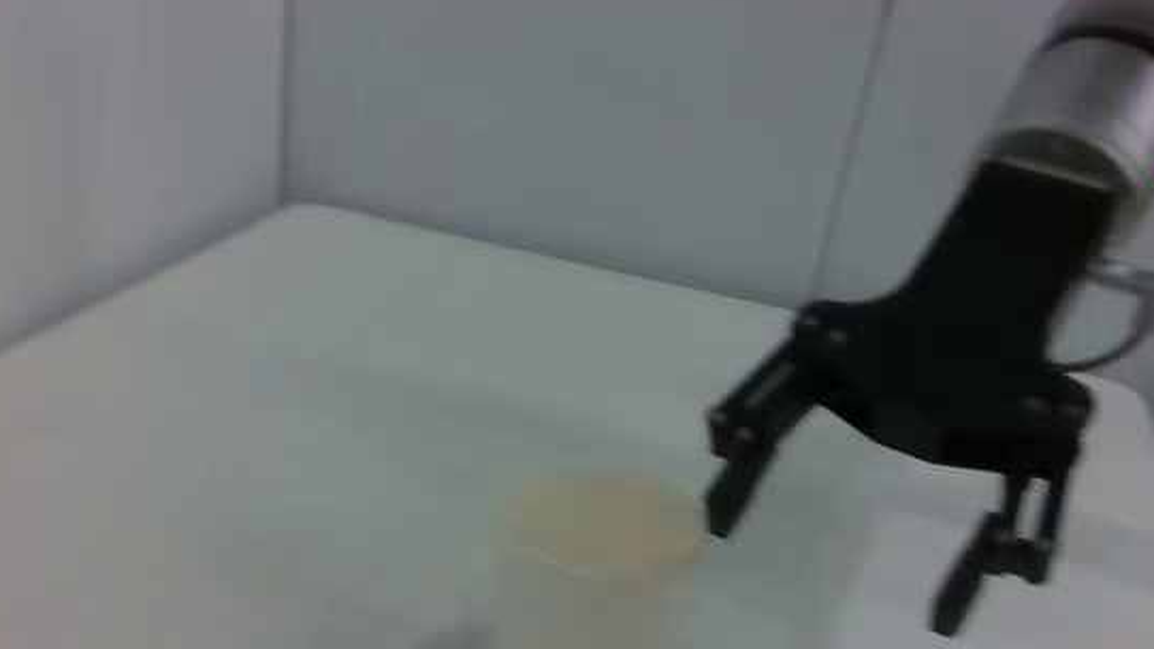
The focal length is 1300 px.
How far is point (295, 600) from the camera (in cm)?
49.9
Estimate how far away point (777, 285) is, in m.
0.888
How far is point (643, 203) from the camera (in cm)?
87.8
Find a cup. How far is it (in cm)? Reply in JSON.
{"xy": [577, 600], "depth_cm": 40.9}
